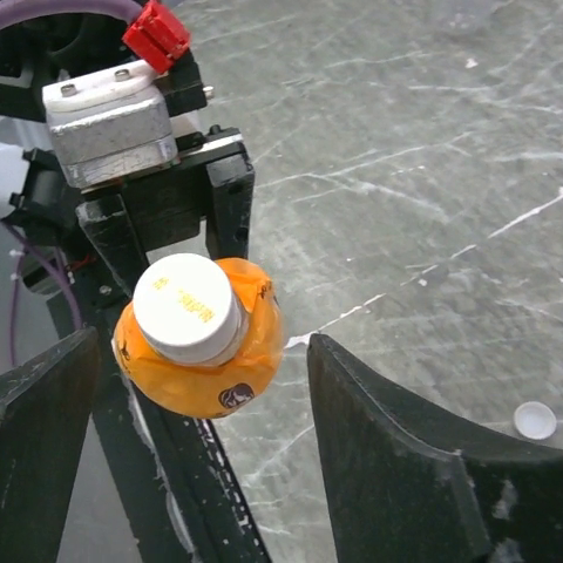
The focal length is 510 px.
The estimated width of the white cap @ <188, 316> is 3.0cm.
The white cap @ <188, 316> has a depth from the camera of 15.1cm.
